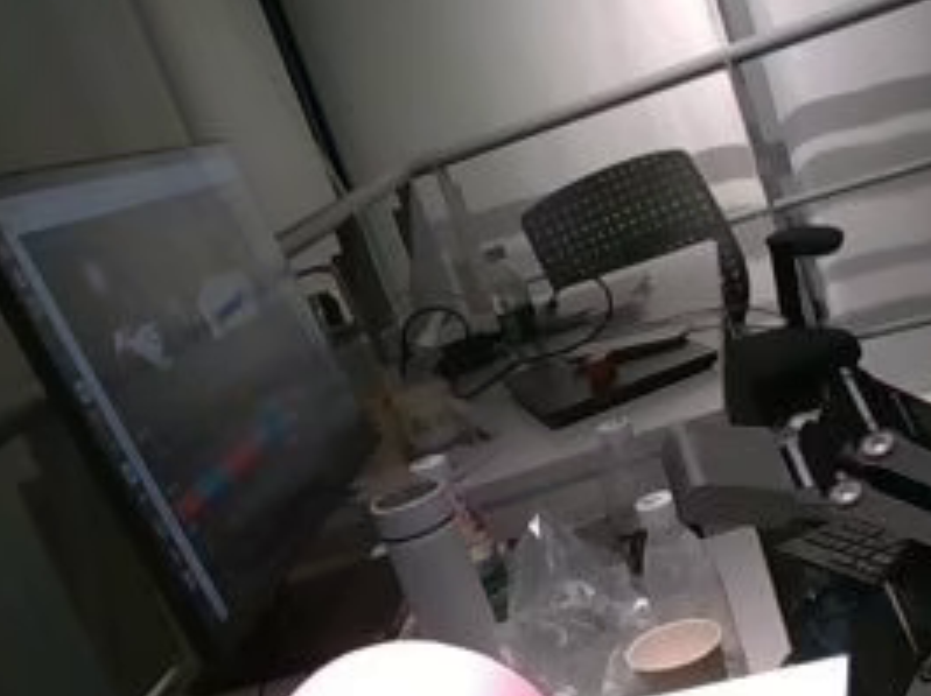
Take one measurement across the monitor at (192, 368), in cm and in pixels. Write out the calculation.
True size ≈ 37.4 cm
Endpoints: (77, 164), (296, 551)
Size in pixels = √((296 - 77)² + (551 - 164)²) = 445 px
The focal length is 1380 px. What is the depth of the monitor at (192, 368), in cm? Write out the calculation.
Distance from the camera = focal length · true size / size in pixels = 1380 · 37.4 / 445 = 116.0 cm
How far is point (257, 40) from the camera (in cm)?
316.9
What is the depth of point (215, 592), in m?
1.010
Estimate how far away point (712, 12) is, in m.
3.041
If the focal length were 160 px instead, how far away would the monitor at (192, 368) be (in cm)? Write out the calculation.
Distance from the camera = focal length · true size / size in pixels = 160 · 37.4 / 445 = 13.4 cm
